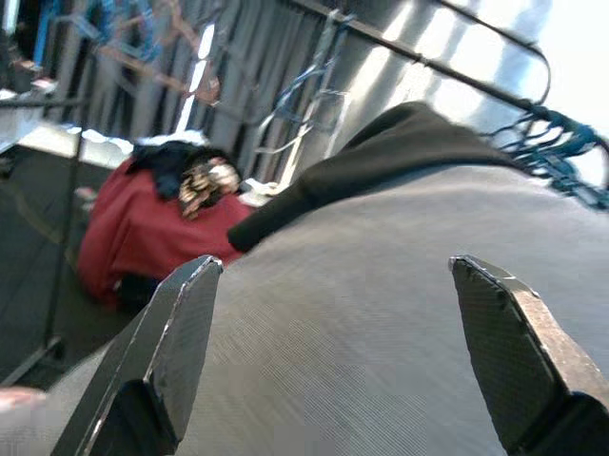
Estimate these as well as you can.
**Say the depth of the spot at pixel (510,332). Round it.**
8 centimetres

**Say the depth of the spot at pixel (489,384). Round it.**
9 centimetres

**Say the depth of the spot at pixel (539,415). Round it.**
7 centimetres

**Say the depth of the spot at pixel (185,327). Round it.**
8 centimetres

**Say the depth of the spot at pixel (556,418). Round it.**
7 centimetres

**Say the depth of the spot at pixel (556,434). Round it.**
7 centimetres

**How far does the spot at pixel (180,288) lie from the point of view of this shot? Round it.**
8 centimetres

